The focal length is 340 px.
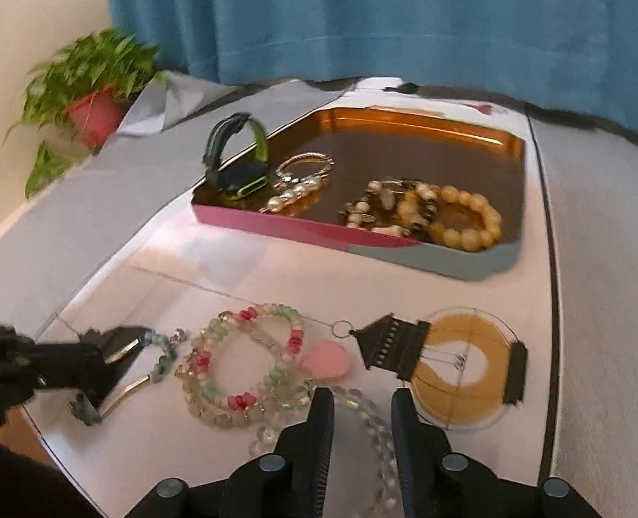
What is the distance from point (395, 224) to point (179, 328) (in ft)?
0.473

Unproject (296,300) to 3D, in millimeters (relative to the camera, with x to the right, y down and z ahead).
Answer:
(-12, 21, 176)

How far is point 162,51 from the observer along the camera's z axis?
0.650 metres

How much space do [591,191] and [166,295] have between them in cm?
35.8

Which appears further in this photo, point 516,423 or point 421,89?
point 421,89

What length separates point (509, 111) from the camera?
449mm

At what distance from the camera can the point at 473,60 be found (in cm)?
43.2

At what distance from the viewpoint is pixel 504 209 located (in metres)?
0.219

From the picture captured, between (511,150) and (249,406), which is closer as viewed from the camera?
(249,406)

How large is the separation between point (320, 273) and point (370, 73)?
554 millimetres

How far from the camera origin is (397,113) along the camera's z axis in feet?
1.244

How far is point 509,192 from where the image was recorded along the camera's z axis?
241 millimetres

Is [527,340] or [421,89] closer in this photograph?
[527,340]

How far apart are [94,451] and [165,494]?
104mm

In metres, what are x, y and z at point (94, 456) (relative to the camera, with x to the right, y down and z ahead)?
(-0.113, 0.088, 0.116)

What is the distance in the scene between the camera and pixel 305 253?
0.206 meters

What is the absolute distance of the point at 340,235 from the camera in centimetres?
19.6

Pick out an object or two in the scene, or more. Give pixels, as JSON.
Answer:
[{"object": "pink-and-green bead bracelet", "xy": [249, 366]}, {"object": "clear bead bracelet", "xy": [359, 465]}]
